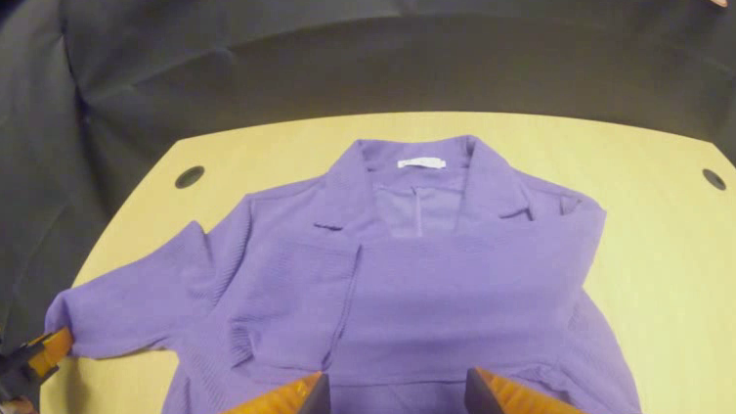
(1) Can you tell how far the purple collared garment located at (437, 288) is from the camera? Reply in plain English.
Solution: About 0.232 m.
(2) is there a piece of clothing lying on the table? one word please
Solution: yes
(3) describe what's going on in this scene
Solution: a purple collared garment is spread out on a light wood-coloured table, with one sleeve folded across the front and the other stretched out to the left. a gripper with orange and dark parts is at the end of the outstretched sleeve, and two more orange-and-dark fingertips show at the bottom edge. dark fabric hangs behind the table.
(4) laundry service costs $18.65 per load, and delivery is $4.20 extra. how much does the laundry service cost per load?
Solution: the laundry service costs $18.65 per load.
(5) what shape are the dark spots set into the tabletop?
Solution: they're oval-looking, like round holes seen at an angle.
